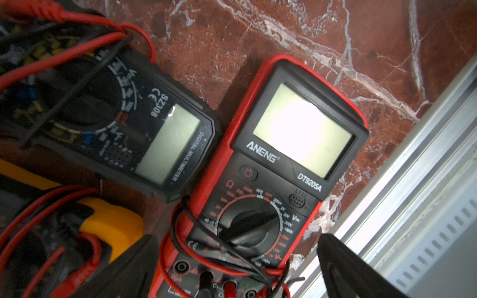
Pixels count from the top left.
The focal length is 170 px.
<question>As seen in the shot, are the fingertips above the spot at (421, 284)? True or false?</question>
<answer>True.</answer>
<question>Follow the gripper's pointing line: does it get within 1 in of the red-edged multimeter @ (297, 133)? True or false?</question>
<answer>false</answer>
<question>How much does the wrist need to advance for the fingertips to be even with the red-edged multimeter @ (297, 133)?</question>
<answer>About 0.038 m, forward only.</answer>
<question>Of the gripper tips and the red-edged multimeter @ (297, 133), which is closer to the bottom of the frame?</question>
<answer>The gripper tips are closer to the bottom edge than the red-edged multimeter @ (297, 133).</answer>
